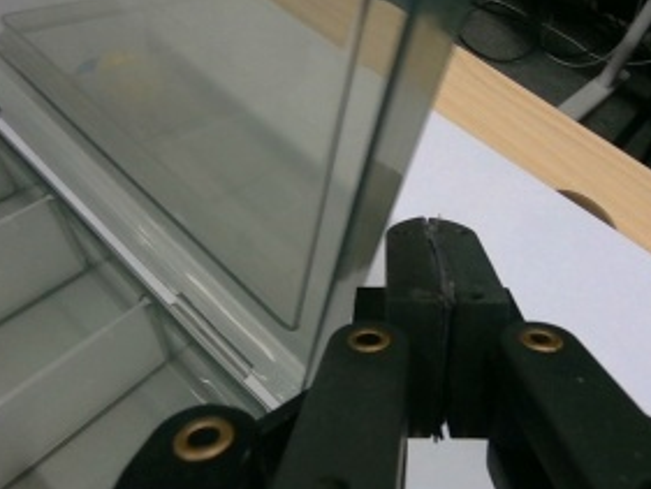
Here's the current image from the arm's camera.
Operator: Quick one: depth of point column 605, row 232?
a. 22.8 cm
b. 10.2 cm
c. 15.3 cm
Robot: a.
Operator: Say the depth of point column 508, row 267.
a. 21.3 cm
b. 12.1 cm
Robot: a.
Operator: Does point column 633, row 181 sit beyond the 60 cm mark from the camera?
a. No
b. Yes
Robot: a.
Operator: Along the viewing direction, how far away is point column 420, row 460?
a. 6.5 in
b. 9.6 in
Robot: a.
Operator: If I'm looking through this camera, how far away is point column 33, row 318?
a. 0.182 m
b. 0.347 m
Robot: a.
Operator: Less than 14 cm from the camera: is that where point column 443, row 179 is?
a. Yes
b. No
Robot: b.
